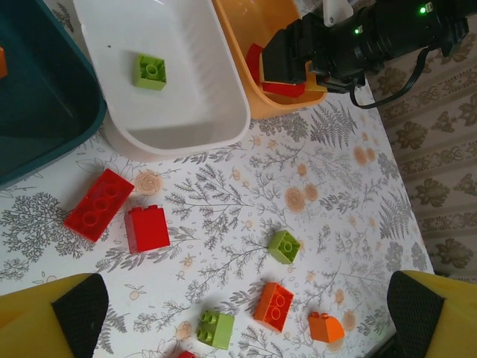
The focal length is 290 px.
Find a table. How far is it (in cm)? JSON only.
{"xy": [335, 194], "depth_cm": 49.9}
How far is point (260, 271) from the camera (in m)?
0.373
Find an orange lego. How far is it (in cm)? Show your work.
Position in the image: (273, 306)
Edges: (266, 326), (282, 285)
Apparent span = √((282 − 266)² + (326 − 285)²) = 44 px
Physical span ≈ 5.1 cm
Depth = focal length × physical span ÷ apparent span = 290 × 5.1 ÷ 44 = 33.6 cm
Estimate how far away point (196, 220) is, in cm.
34.2
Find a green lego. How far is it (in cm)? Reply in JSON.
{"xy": [150, 71], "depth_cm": 33.6}
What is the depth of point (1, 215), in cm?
24.3
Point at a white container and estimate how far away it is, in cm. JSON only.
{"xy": [223, 104], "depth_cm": 36.5}
